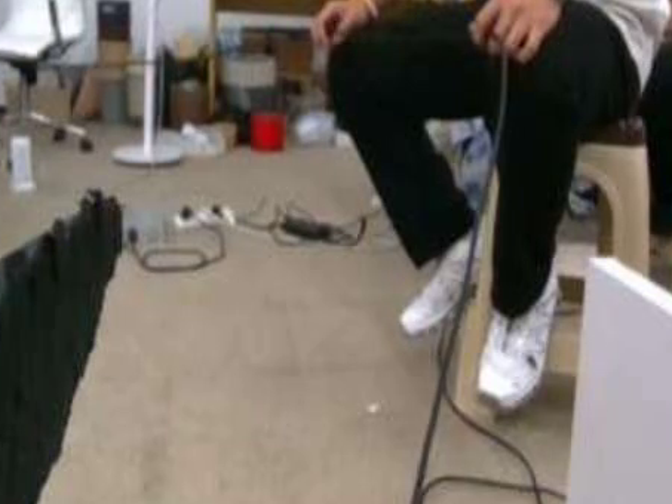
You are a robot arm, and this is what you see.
Out of the spot at x=419, y=421 and the spot at x=364, y=495, the one further from the camera is the spot at x=419, y=421.
In camera coordinates, the spot at x=201, y=310 has a depth of 1.9 meters.
The spot at x=34, y=260 and the spot at x=325, y=285 sit about 2.0 meters from each other.
The image puts the spot at x=34, y=313 at a depth of 0.1 meters.
